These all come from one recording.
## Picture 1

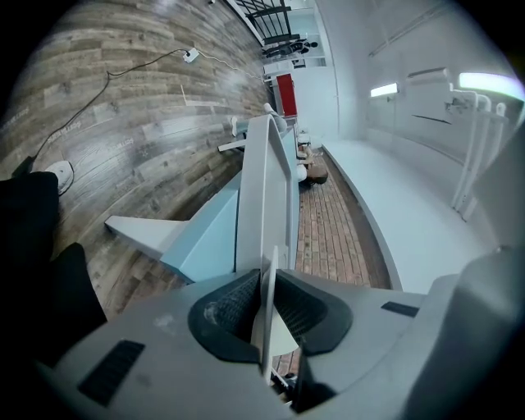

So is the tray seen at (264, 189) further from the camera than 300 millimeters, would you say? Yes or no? no
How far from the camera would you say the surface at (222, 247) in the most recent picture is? ~103 millimeters
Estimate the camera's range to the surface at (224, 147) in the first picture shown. ~1147 millimeters
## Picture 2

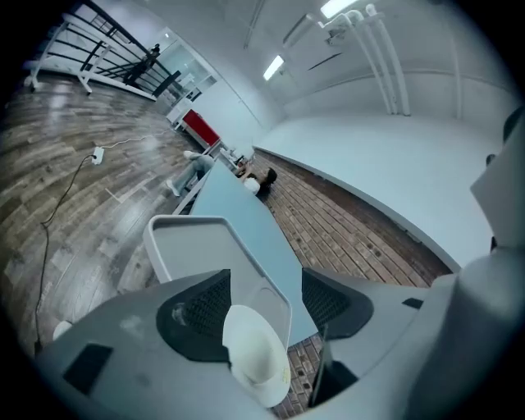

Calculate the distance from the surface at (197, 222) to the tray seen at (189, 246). ~69 millimeters
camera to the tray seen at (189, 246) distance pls ~200 millimeters
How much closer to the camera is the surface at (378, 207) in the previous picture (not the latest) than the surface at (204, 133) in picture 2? 2074 millimeters
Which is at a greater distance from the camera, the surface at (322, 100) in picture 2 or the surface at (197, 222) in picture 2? the surface at (322, 100) in picture 2
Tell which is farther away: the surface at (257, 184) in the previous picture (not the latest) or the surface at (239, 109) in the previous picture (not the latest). the surface at (239, 109) in the previous picture (not the latest)
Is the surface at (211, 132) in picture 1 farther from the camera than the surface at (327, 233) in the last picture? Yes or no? yes
